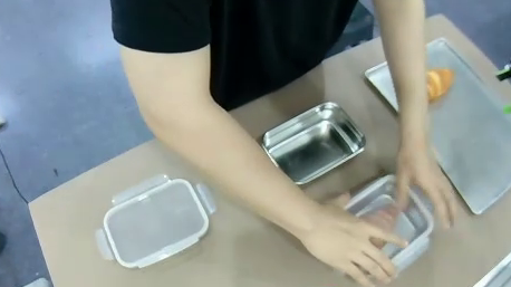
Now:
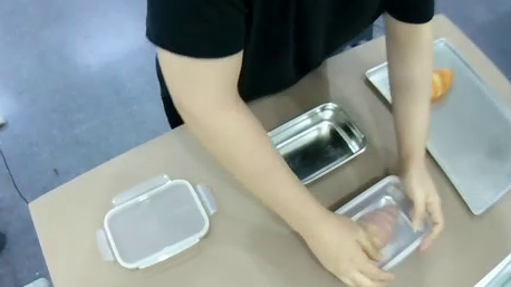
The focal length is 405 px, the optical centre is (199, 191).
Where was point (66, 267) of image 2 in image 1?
[65, 267]
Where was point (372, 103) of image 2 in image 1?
[371, 102]
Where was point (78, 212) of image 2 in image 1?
[78, 212]
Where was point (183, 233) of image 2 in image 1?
[182, 233]
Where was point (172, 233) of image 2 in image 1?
[171, 233]
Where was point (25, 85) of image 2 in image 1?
[25, 85]
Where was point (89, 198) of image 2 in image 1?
[89, 197]
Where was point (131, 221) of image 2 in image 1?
[130, 221]
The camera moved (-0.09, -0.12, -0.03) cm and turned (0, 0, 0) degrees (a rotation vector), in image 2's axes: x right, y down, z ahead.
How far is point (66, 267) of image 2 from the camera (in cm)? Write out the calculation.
In image 1: (65, 267)
Lens distortion: too large to triangulate
Depth by eye ≈ 74.6 cm
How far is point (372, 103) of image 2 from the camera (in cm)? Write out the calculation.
In image 1: (371, 102)
Lens distortion: too large to triangulate
Depth by eye ≈ 82.9 cm
